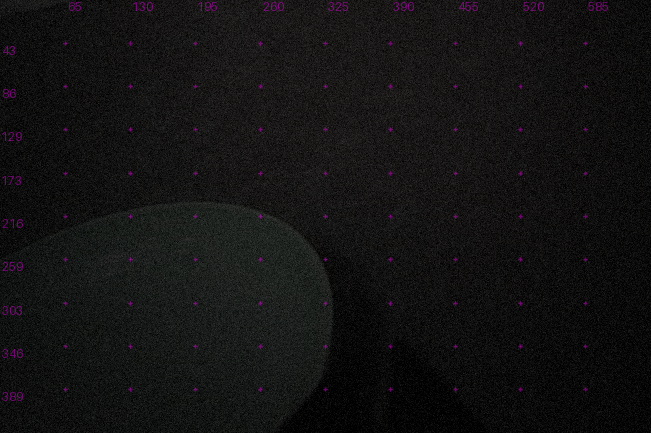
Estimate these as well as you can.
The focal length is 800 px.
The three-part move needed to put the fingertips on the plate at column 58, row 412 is 12cm left, 12cm down and 15cm forward.
